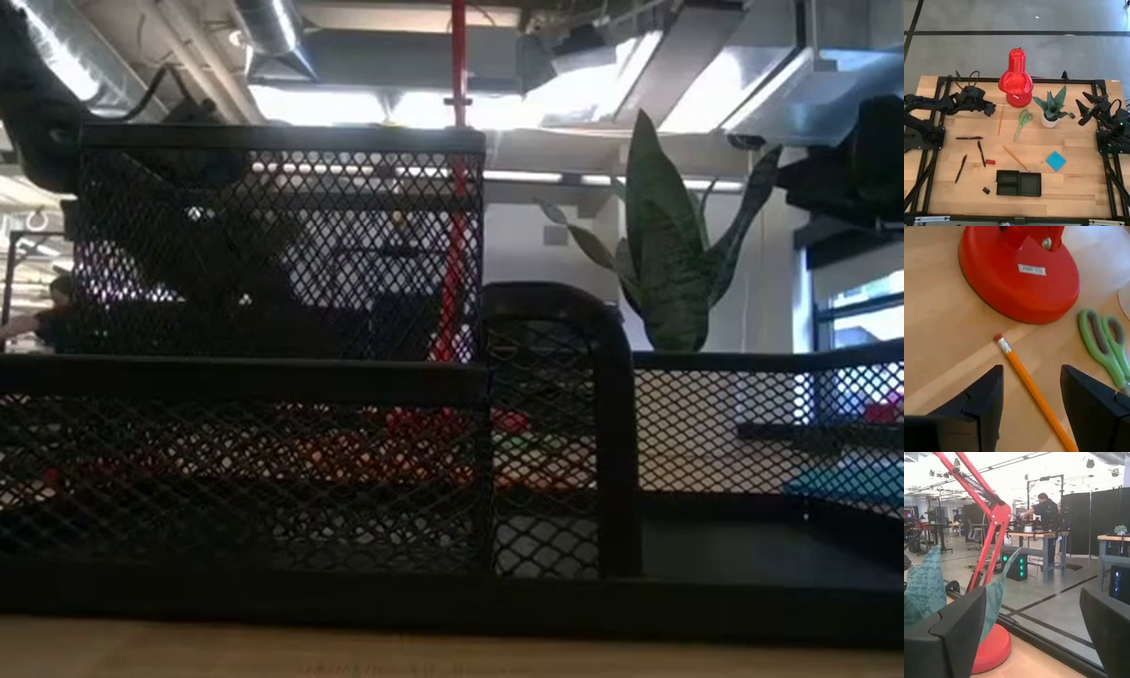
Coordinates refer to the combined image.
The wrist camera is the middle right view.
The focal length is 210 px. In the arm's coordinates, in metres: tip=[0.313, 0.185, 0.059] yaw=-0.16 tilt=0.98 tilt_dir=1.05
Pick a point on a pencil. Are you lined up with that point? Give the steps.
Pencil: pixel (1025, 378)
Spot straight below the gripper: (982, 403)
Gap right in the picture ≈ 0.037 m
Gap up in the picture ≈ 0.024 m
Picture right, in the arm's axes = (cos(yaw), sin(yaw)) = (cos(-0.16), sin(-0.16)) = (0.987, -0.159)
Picture up, in the arm's axes = (-sin(yaw), cos(yaw)) = (0.159, 0.987)
Move = gap right × picture right + gap up × picture up = 0.037 × (0.987, -0.159) + 0.024 × (0.159, 0.987) = (0.040, 0.018) m
New position = tip + move = (0.313, 0.185) + (0.040, 0.018) = (0.353, 0.203) m
Distance to move = √(0.040² + 0.018²) = 0.044 m
Lined up (within 0.02 m)? 0.044 ≥ 0.02, so no
